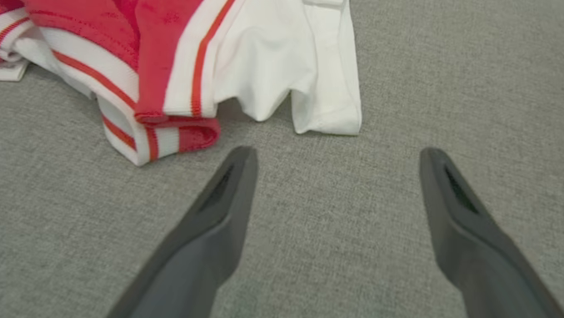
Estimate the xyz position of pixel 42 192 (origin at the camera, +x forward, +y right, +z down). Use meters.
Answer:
(0.165, -0.092, 0.013)

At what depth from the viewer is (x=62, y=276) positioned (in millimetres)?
147

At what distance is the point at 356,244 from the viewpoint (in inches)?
6.13

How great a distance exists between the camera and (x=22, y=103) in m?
0.192

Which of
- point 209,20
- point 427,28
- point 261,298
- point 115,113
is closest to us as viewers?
point 261,298

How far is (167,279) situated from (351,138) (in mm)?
128

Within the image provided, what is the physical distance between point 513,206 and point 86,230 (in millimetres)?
171

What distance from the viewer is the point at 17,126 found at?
0.604 ft

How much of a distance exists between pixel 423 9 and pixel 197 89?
0.584 ft

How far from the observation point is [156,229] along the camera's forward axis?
15.7cm

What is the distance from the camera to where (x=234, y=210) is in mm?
86

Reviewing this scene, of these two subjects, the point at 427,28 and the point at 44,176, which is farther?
the point at 427,28

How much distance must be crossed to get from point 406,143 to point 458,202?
0.345 ft

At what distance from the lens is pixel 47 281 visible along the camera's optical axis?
0.481 feet

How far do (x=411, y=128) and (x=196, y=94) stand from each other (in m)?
0.100

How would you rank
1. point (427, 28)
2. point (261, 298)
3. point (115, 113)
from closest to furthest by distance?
point (261, 298) → point (115, 113) → point (427, 28)

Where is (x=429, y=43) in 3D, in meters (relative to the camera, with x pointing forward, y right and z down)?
(0.235, 0.089, -0.070)

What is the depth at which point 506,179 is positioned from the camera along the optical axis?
17.6 cm

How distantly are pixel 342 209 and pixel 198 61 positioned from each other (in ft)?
0.293

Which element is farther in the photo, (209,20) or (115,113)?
(209,20)

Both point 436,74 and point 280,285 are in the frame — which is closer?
point 280,285

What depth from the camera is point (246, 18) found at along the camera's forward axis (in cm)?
21.6

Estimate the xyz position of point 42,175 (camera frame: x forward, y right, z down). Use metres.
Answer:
(0.169, -0.094, 0.006)
